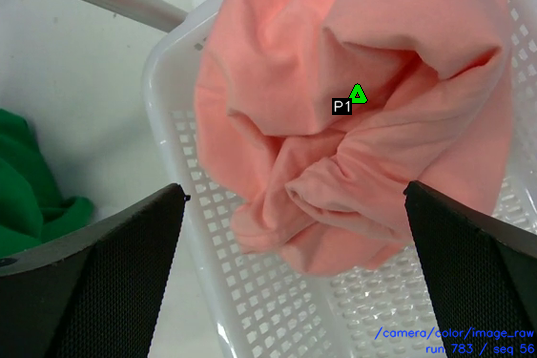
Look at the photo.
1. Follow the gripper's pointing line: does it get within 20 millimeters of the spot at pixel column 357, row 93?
no
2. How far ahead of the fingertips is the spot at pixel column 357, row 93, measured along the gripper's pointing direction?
73 millimeters
